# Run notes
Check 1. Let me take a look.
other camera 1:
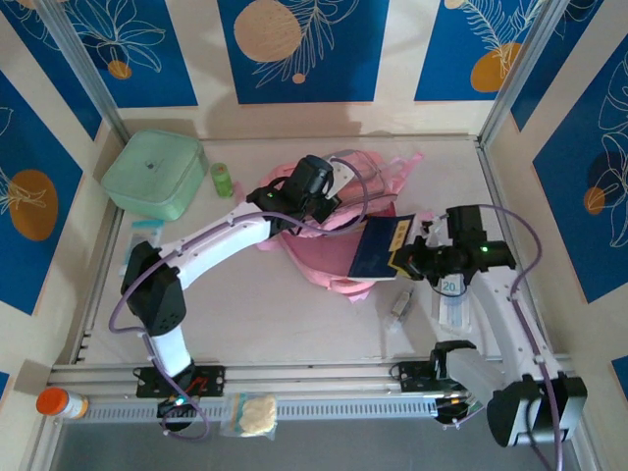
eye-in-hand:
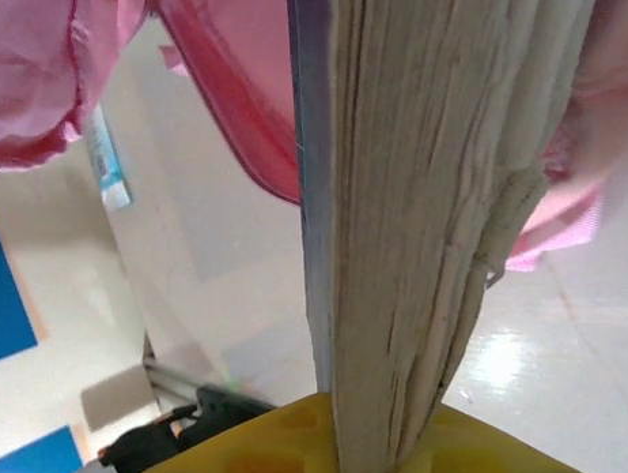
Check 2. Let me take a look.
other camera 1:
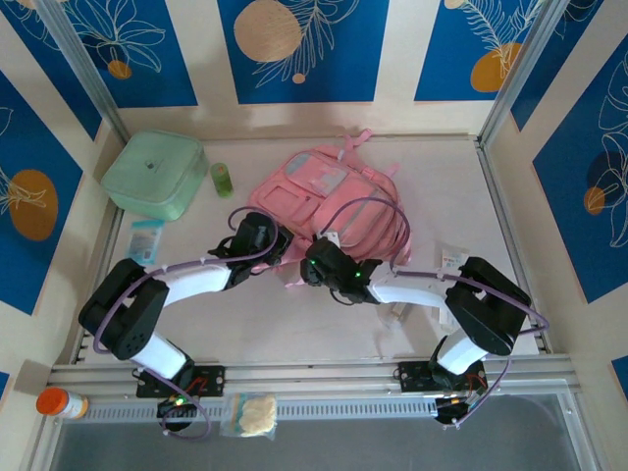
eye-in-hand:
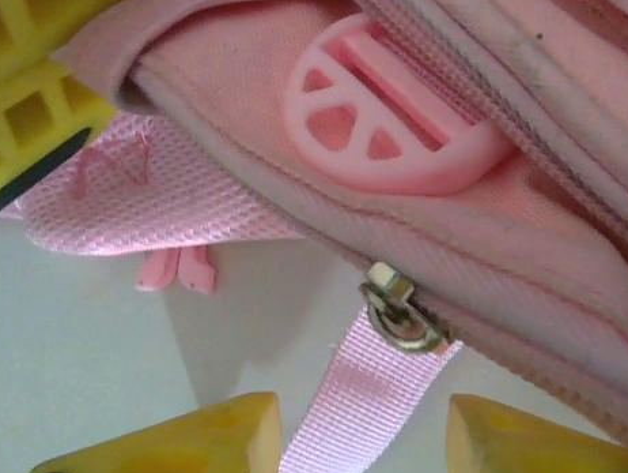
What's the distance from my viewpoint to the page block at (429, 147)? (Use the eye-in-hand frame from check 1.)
5.7 cm or so.
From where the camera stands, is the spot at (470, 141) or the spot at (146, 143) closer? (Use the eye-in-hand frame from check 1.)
That would be the spot at (470, 141).
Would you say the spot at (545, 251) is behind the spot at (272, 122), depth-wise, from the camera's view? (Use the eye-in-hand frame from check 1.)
no
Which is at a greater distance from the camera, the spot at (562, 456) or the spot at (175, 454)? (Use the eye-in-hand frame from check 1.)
The spot at (175, 454) is further.
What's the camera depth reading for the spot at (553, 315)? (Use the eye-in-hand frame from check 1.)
I'd estimate 24.8 cm.
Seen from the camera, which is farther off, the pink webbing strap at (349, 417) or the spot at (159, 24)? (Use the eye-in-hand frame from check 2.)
The more distant is the pink webbing strap at (349, 417).
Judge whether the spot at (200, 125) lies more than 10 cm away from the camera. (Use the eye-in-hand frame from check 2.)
no
